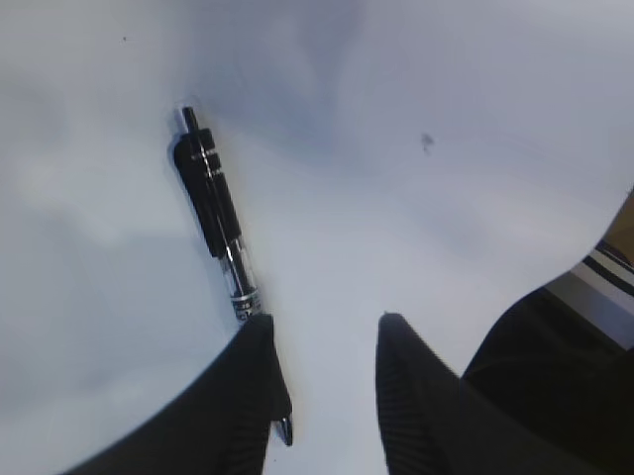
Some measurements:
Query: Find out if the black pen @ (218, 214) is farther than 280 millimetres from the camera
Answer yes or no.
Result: no
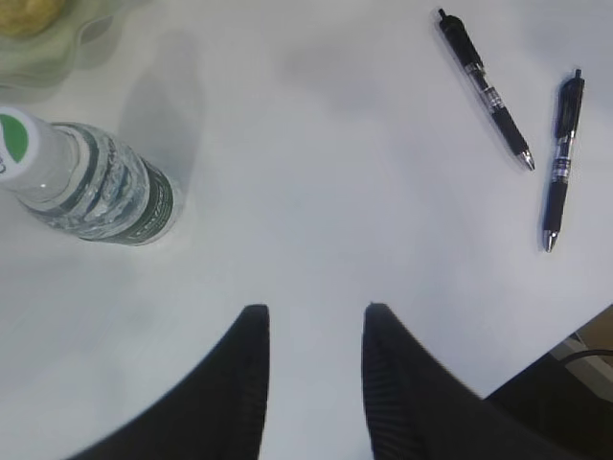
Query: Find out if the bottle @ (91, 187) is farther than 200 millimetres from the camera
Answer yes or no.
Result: yes
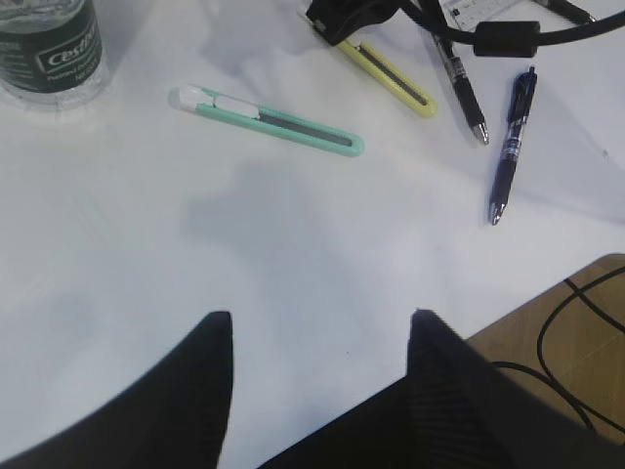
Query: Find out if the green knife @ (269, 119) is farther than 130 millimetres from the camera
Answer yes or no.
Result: yes
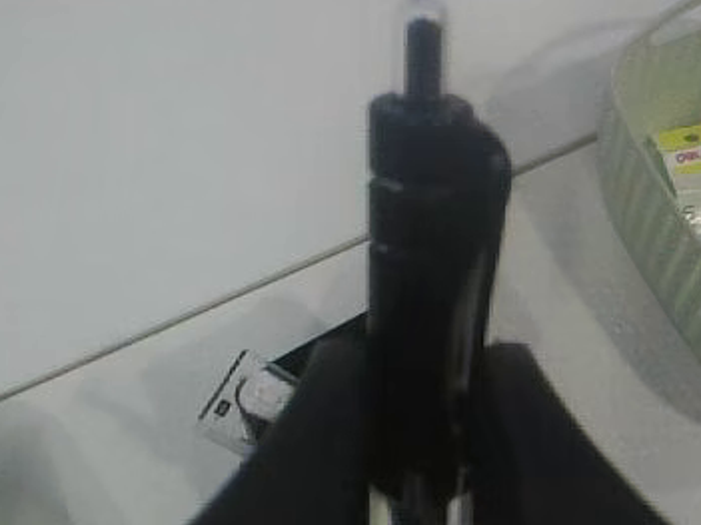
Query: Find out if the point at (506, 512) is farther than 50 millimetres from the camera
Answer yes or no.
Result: yes
